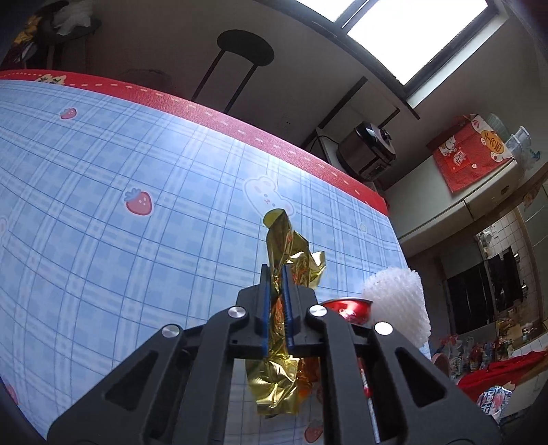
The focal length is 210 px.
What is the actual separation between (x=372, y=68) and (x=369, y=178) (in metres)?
0.622

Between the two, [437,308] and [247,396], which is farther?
[437,308]

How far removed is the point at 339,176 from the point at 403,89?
52.20 inches

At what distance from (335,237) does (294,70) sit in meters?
0.967

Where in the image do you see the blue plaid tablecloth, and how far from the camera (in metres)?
(137, 267), 0.133 metres

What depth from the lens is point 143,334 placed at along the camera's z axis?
0.112m

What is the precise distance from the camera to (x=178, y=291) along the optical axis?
0.143 meters

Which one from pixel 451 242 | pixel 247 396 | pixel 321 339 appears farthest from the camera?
pixel 451 242

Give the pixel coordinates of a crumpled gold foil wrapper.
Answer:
(285, 246)

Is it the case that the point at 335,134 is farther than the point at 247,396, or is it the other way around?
the point at 335,134

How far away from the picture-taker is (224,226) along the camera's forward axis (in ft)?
0.629

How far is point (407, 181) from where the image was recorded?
1364 mm

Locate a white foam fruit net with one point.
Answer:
(397, 305)

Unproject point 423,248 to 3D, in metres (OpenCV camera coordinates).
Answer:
(1.271, 0.243, 1.463)

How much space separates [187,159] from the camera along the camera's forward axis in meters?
0.206

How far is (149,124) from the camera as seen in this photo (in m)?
0.199

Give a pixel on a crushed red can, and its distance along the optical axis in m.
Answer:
[347, 307], 0.148 m

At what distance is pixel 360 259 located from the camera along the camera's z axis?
26.9 centimetres

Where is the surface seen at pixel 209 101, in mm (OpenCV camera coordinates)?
(-349, -632, 961)

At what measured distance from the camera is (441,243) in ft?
4.635

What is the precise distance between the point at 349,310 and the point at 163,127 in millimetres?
270
